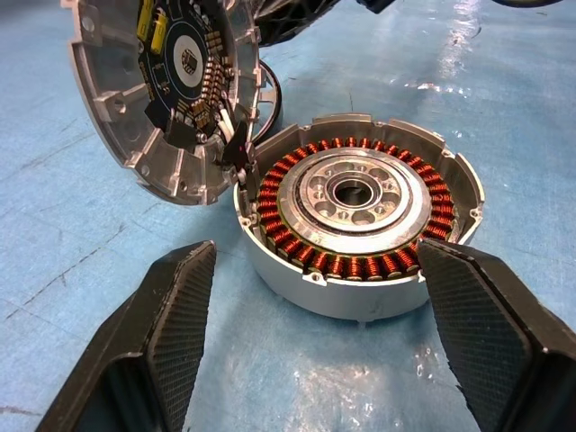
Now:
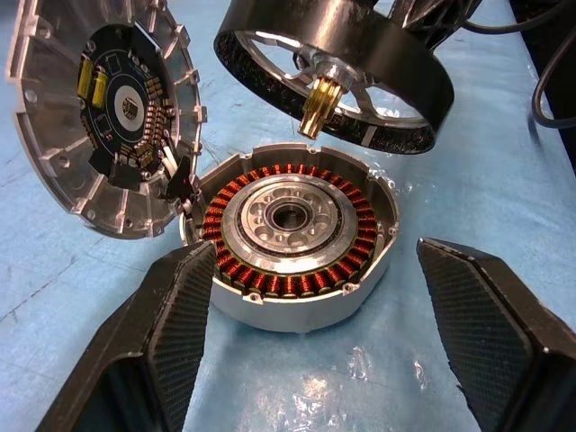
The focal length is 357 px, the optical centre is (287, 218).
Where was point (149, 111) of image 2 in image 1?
[208, 67]
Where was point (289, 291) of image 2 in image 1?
[353, 273]
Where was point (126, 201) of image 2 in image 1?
[181, 162]
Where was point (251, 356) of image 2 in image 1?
[304, 343]
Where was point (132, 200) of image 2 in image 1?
[187, 162]
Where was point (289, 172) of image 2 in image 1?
[351, 146]
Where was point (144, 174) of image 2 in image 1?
[200, 136]
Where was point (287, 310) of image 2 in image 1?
[350, 294]
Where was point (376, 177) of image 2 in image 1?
[453, 154]
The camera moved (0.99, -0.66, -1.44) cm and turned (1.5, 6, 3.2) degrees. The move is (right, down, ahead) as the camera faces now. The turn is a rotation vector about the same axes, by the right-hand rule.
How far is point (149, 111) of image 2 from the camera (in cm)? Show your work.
Match in image 1: (208, 67)
Lens distortion: small
With the camera's turn undone = (208, 67) rotated by (-1.5, -6, -3.2) degrees = (160, 79)
Parallax in y = 79 − 111 = -32 px
Pixels from centre = 79 − 218 = -139 px
Depth = (focal length × move down − pixels from centre × move ahead) / parallax = (357 × (-0.66) − (-139) × (-1.44)) / (-32) = (-235.62 − 200.16) / (-32) = -435.78 / (-32) = 13.6 cm
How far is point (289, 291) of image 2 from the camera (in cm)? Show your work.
Match in image 1: (353, 273)
Lens distortion: small
With the camera's turn undone = (353, 273) rotated by (-1.5, -6, -3.2) degrees = (318, 279)
Parallax in x = 318 − 289 = 29 px
Pixels from centre = 318 − 287 = 31 px
Depth = (focal length × move right − pixels from centre × move ahead) / parallax = (357 × 0.99 − 31 × (-1.44)) / 29 = (353.43 − (-44.64)) / 29 = 398.07 / 29 = 13.7 cm
